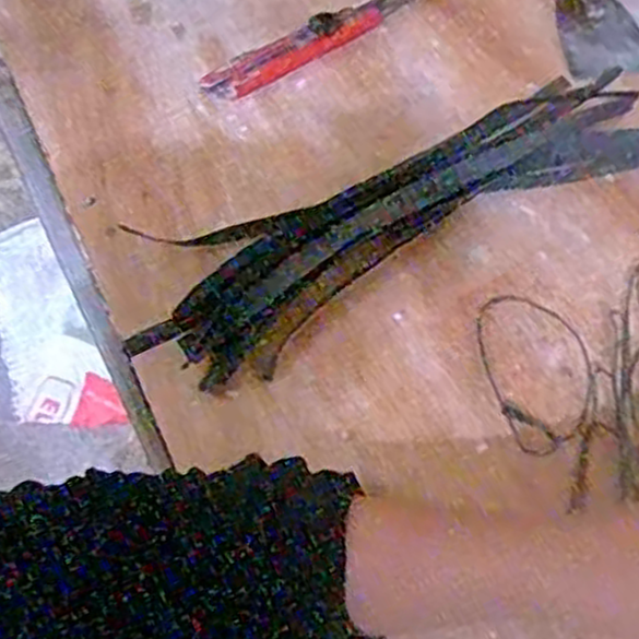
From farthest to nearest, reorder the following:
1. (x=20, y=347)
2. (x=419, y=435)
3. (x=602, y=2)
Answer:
1. (x=20, y=347)
2. (x=602, y=2)
3. (x=419, y=435)

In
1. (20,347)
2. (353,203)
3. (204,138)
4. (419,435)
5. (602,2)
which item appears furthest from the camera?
(20,347)

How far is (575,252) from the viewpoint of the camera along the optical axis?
494mm

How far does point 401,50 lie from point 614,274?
0.222 m

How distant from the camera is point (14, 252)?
4.900ft

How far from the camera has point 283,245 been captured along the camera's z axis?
487 mm

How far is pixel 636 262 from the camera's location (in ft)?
1.604

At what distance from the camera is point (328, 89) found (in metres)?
0.573

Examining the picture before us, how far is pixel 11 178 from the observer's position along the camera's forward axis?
1.613 m

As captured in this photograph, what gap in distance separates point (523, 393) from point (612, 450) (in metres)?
0.050

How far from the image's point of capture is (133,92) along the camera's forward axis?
0.574 metres

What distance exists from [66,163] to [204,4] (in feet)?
0.535

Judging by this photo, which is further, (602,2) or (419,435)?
(602,2)

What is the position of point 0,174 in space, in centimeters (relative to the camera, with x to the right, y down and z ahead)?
(-60.9, -27.7, 161.8)

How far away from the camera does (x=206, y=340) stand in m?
0.462

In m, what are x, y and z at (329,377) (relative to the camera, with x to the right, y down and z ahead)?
(0.005, 0.030, 0.452)

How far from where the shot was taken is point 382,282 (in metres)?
0.481

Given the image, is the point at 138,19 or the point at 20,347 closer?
the point at 138,19

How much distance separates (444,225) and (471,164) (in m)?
0.042

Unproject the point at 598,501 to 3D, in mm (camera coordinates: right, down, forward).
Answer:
(128, 84, 407)

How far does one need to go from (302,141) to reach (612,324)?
218 millimetres

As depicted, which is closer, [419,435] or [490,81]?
[419,435]

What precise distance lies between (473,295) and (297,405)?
0.117 metres
